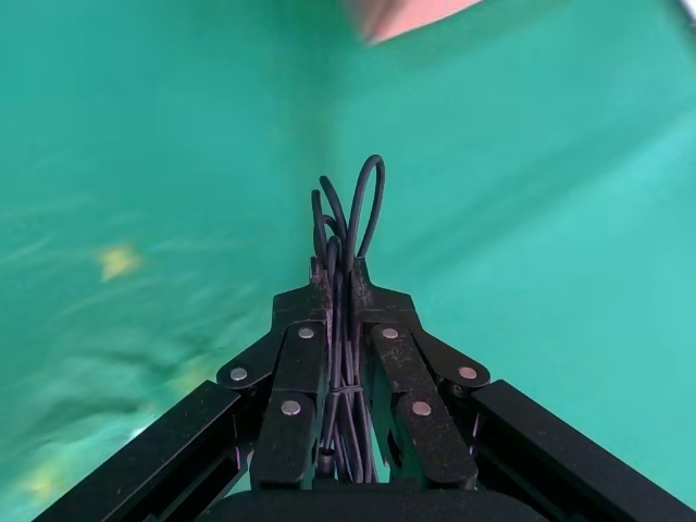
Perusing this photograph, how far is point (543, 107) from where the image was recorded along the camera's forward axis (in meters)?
0.289

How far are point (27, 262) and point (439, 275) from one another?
0.620 feet

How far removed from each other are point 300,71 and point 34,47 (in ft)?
0.404

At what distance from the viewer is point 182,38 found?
224 millimetres

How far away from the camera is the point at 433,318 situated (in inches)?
9.47

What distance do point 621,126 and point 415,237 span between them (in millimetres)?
162

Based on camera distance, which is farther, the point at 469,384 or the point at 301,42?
the point at 301,42

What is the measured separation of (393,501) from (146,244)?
0.169 meters

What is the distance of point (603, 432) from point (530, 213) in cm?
12.4

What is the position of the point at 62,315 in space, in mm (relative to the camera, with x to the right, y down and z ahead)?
(-117, 22, 183)

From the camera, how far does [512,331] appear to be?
25.5cm

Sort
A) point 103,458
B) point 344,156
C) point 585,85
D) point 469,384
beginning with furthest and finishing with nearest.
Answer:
point 585,85 > point 344,156 > point 103,458 > point 469,384

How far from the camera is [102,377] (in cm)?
18.4

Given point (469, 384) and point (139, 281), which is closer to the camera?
point (469, 384)

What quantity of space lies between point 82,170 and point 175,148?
42mm

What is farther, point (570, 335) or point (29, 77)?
point (570, 335)

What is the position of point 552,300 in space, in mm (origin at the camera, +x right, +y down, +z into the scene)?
(111, 22, 269)

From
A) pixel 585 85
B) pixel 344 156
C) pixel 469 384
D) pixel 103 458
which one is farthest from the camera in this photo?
pixel 585 85

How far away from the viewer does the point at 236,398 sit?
0.300 ft

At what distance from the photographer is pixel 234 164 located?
221 millimetres

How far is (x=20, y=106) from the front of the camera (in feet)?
0.634

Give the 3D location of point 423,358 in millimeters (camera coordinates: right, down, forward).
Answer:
(17, 22, 108)

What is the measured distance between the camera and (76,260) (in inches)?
7.45
